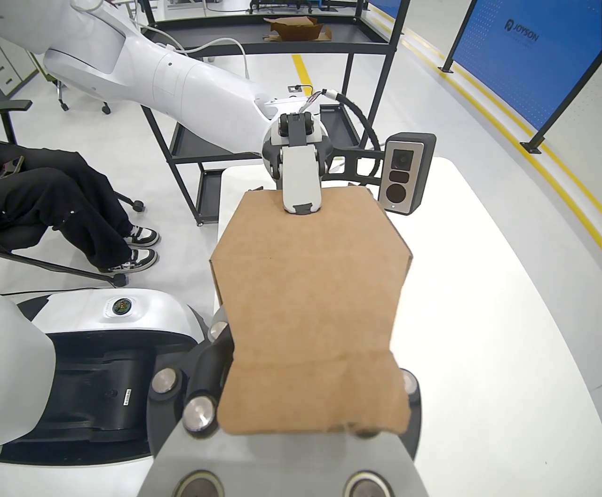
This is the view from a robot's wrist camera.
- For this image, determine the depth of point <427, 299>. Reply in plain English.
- The camera is 0.388m from point <427, 299>.
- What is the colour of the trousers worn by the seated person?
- Black
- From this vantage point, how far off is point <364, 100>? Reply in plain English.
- 1.848m.
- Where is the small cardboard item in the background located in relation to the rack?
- The small cardboard item is on the top shelf of the rack.
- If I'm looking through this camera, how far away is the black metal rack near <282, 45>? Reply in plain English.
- Approximately 0.619m.
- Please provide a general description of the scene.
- A white robotic arm with a gripper holds a flat piece of brown cardboard beside a white table. Behind it stands a dark shelving rack, and a person is seated on the left, with only the lower body visible. The light-coloured floor has yellow lines, and a blue panel stands at the upper right.
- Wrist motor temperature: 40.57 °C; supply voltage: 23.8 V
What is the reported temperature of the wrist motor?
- The reported temperature of the wrist motor is 40.57 °C.
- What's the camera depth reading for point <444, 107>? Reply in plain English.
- I'd estimate 1.876m.
